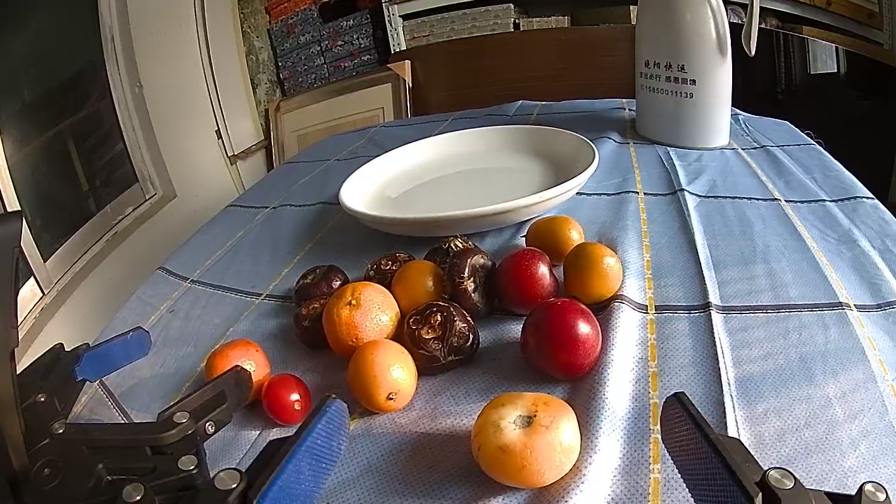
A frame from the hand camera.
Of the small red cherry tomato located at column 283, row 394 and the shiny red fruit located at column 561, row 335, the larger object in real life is the shiny red fruit.
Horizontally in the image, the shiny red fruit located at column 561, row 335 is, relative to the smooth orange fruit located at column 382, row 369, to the right.
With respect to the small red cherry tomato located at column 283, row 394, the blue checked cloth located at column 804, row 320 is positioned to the right in the frame.
